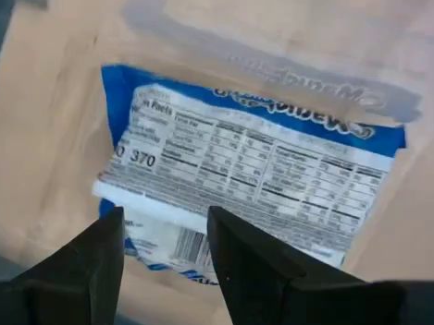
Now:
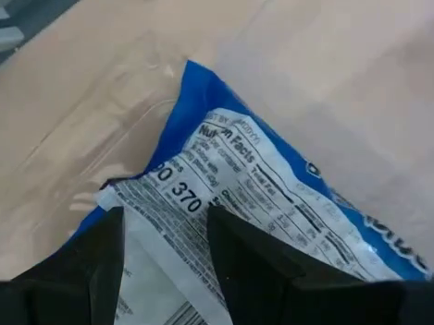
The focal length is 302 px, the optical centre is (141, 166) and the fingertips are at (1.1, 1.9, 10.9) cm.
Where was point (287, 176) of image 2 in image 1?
[201, 109]
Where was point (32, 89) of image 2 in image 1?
[10, 117]
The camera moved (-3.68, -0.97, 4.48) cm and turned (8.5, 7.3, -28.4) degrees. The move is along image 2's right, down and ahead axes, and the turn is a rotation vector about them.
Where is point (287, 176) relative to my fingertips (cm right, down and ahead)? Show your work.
In image 1: (201, 109)
Lens distortion: small
Corrected for the turn = (201, 109) rotated by (-8.5, -7.3, 28.4) degrees = (171, 178)
Shift in x = 171 - 287 = -116 px
Pixels from centre = 171 - 141 = 30 px
Depth = (focal length × move right - pixels from centre × move ahead) / shift = (302 × (-3.68) - 30 × 4.48) / (-116) = (-1111.36 - 134.4) / (-116) = -1245.76 / (-116) = 10.7 cm
Right of the camera = (x - centre x) × depth / focal length = (287 - 141) × 10.7 / 302 = 5.2 cm
Down from the camera = (y - centre y) × depth / focal length = (176 - 166) × 10.7 / 302 = 0.4 cm
From the fingertips = (right, down, depth) - fingertips = (5.2, 0.4, 10.7) - (1.1, 1.9, 10.9) = (4.1, -1.5, -0.2) cm
Between the fingers? maybe
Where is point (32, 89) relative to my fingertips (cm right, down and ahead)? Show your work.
In image 1: (10, 117)
Lens distortion: small
Corrected for the turn = (10, 117) rotated by (-8.5, -7.3, 28.4) degrees = (-2, 92)
Shift in x = -2 - 32 = -34 px
Pixels from centre = -2 - 141 = -143 px
Depth = (focal length × move right - pixels from centre × move ahead) / shift = (302 × (-3.68) - (-143) × 4.48) / (-34) = (-1111.36 - (-640.64)) / (-34) = -470.72 / (-34) = 13.8 cm
Right of the camera = (x - centre x) × depth / focal length = (32 - 141) × 13.8 / 302 = -5.0 cm
Down from the camera = (y - centre y) × depth / focal length = (89 - 166) × 13.8 / 302 = -3.5 cm
From the fingertips = (right, down, depth) - fingertips = (-5.0, -3.5, 13.8) - (1.1, 1.9, 10.9) = (-6.1, -5.4, 2.9) cm
Between the fingers? no
